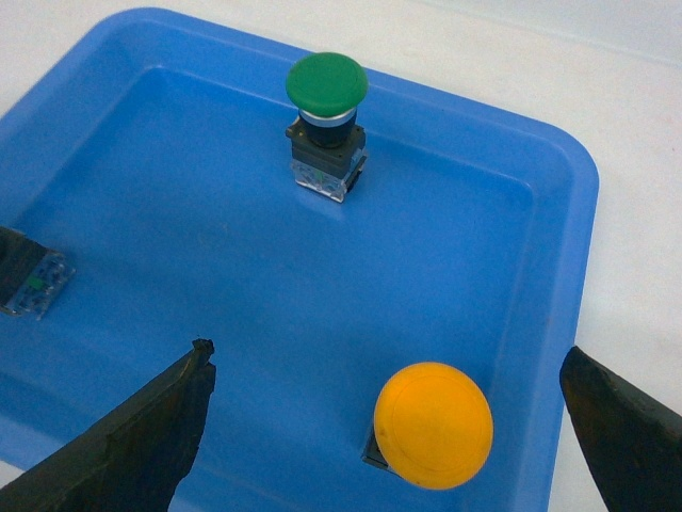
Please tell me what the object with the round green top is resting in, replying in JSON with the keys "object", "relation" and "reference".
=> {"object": "object with the round green top", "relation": "in", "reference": "blue tray"}
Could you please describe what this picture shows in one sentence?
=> A blue tray on a pale surface holds a few small button-like parts, one with a round green top and one with a round orange top, with two dark gripper fingers at the bottom edges of the view.
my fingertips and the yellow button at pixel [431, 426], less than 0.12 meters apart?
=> Yes.
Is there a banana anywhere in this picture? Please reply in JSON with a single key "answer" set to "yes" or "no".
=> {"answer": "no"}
